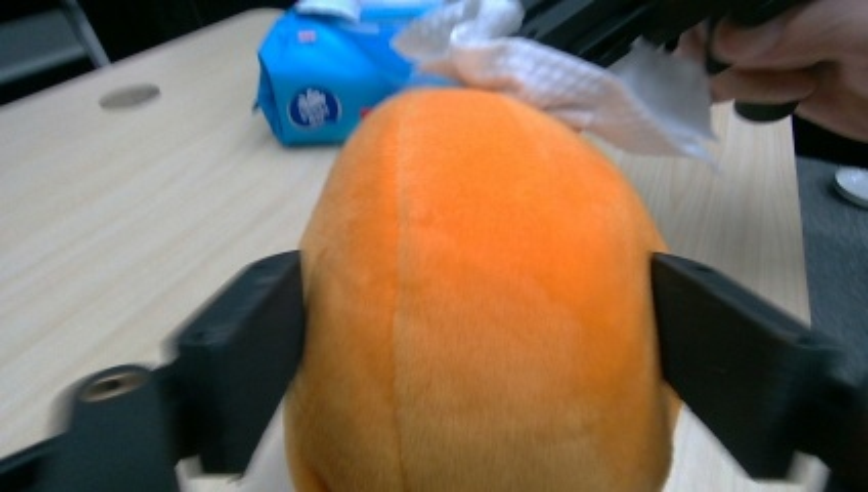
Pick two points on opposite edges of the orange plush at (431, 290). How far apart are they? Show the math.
Actual size ≈ 7.0 cm
Opposite edges: (306, 290), (649, 290)
Size in pixels = 649 − 306 = 343 px
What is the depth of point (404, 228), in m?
0.094
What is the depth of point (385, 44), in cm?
29.0
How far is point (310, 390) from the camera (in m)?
0.082
